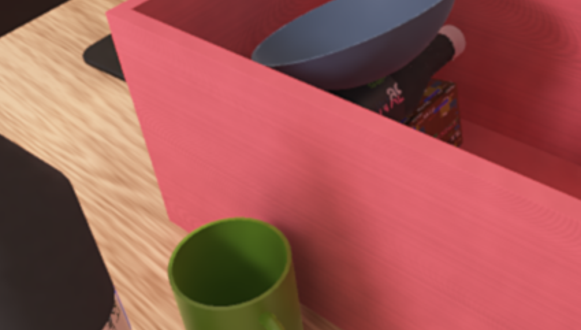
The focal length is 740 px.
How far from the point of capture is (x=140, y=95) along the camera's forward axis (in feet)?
1.981

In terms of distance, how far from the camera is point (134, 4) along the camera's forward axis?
0.572 m

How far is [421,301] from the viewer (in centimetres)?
48.7

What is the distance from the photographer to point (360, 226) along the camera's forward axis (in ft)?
1.602

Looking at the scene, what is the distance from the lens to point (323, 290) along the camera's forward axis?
574 millimetres

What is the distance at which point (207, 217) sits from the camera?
2.117 feet

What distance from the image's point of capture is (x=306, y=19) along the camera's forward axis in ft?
2.194

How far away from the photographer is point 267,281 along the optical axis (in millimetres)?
593
